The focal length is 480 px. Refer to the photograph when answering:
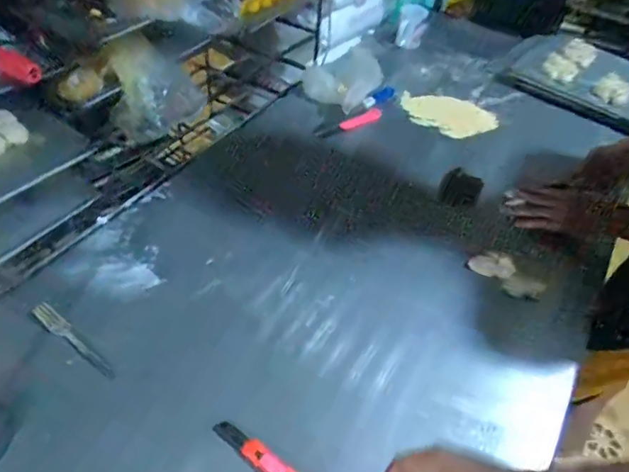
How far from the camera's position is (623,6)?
162.5 cm

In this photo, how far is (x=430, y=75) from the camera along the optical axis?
1.257m

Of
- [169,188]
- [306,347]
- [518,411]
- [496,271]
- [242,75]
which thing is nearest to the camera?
[518,411]

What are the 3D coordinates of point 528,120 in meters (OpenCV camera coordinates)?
(0.508, -0.273, 1.159)

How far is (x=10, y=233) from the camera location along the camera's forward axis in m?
0.717

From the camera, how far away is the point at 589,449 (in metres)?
1.376

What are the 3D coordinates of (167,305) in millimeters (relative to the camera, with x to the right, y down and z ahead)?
(-241, 115, 771)

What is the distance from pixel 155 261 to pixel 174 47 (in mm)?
361

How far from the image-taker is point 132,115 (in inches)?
32.59

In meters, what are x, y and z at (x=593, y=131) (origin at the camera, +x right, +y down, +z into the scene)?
(0.690, -0.259, 1.214)

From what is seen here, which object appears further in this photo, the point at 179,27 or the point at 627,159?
the point at 627,159

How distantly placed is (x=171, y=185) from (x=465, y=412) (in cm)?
65.7

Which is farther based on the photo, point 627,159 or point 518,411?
point 627,159

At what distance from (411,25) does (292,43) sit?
1.066 feet

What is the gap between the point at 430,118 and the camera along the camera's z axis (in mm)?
1129

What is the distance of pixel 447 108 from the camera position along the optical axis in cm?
116.3

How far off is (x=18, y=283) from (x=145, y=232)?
21.3 cm

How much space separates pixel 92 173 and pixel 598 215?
88.2cm

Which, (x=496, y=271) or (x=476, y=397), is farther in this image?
(x=496, y=271)

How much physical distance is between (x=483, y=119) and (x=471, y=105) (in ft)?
0.158

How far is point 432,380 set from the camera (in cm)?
71.5

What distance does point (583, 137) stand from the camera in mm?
1229

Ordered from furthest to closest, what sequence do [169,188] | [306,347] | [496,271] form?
[169,188] > [496,271] > [306,347]
